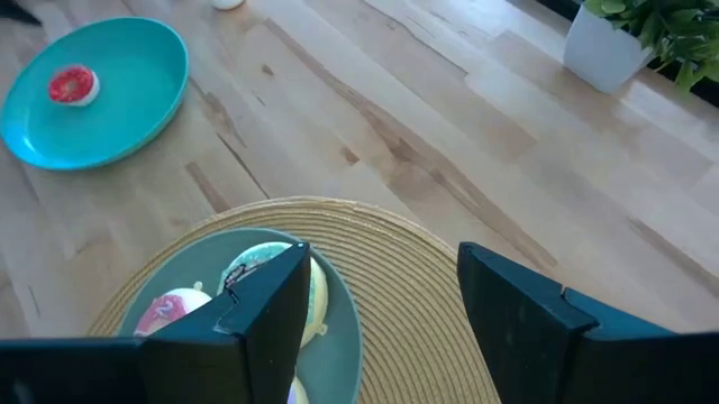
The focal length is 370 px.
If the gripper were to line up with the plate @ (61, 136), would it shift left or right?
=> left
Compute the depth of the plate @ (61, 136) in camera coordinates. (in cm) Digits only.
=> 37.4
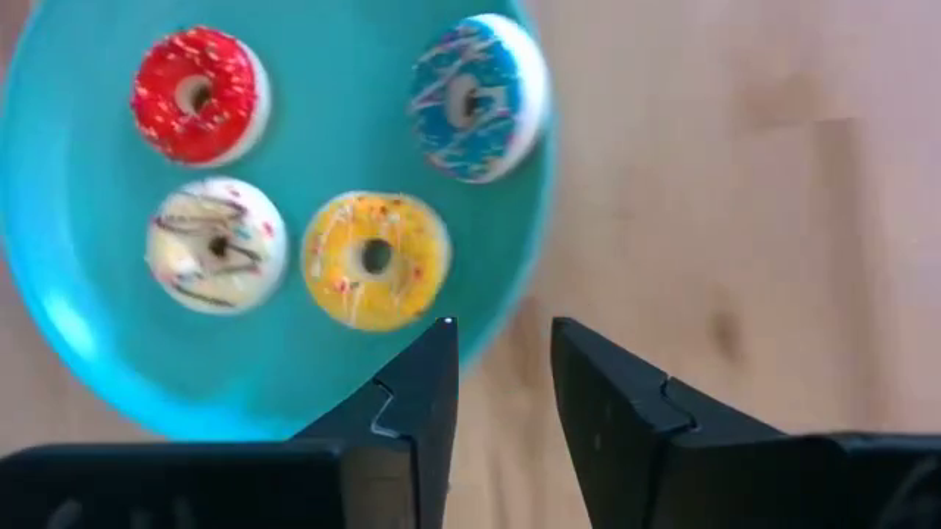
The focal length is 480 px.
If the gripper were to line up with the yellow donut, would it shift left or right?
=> left
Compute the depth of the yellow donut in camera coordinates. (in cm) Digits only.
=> 15.7
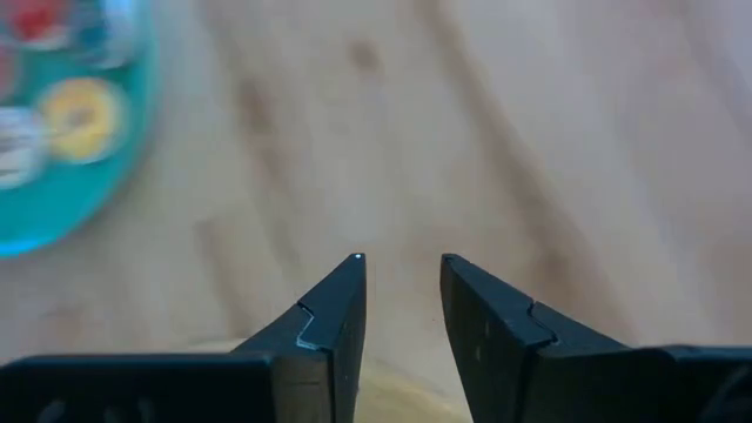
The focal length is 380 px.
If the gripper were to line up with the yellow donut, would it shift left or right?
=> left
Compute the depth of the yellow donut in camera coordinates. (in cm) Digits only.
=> 21.1
